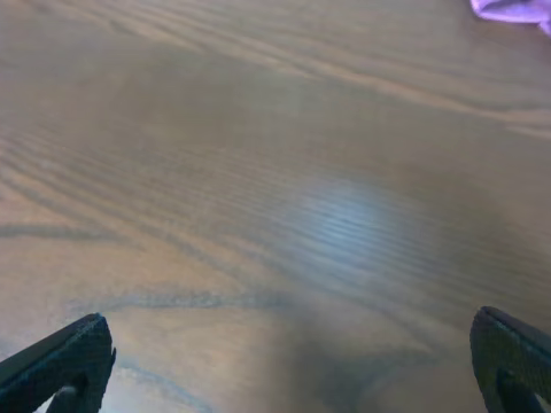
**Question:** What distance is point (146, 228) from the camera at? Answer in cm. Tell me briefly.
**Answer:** Close to 22.6 centimetres.

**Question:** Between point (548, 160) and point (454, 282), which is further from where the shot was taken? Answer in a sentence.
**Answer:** It would be point (548, 160).

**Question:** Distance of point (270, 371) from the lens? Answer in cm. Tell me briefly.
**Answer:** Close to 18.4 centimetres.

